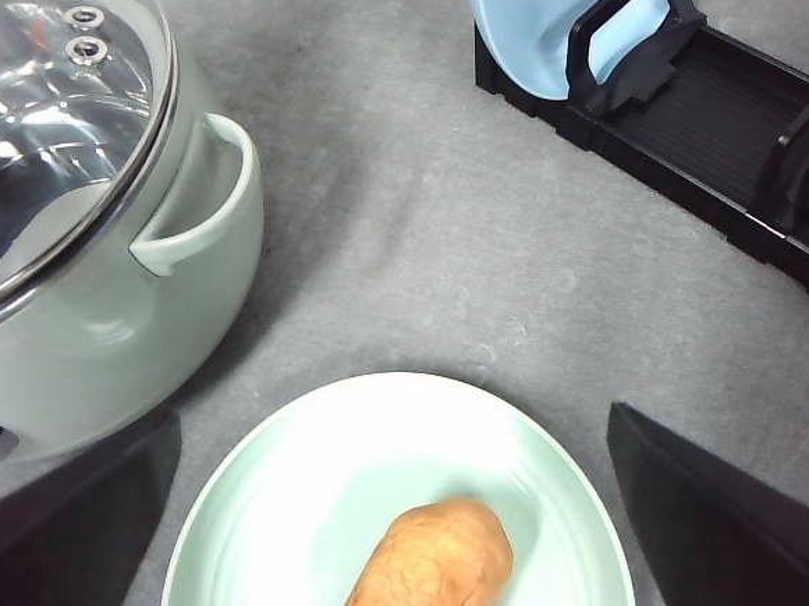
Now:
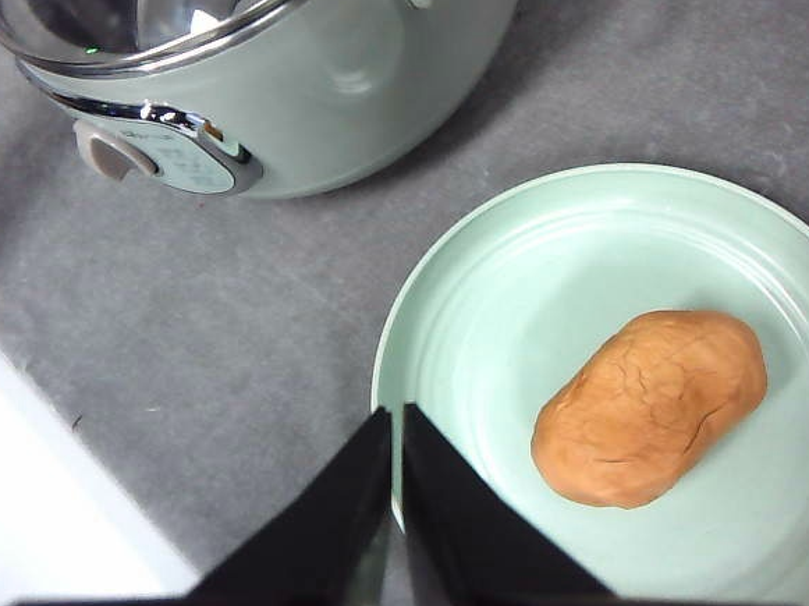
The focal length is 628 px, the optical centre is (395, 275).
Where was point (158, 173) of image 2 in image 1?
out of view
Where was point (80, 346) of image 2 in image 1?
out of view
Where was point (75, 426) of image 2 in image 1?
out of view
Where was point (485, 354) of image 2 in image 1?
[275, 580]
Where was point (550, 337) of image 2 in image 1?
[335, 548]
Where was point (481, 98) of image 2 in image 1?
[243, 326]
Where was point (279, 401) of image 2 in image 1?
out of view
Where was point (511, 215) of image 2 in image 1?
[281, 435]
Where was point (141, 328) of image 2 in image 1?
out of view
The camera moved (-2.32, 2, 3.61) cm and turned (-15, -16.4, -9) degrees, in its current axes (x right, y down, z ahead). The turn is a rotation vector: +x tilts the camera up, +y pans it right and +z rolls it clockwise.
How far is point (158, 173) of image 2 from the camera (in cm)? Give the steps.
In image 1: out of view, so can't triangulate
Depth by eye ≈ 29.8 cm
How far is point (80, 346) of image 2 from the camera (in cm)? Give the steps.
In image 1: out of view, so can't triangulate
Depth by eye ≈ 37.5 cm
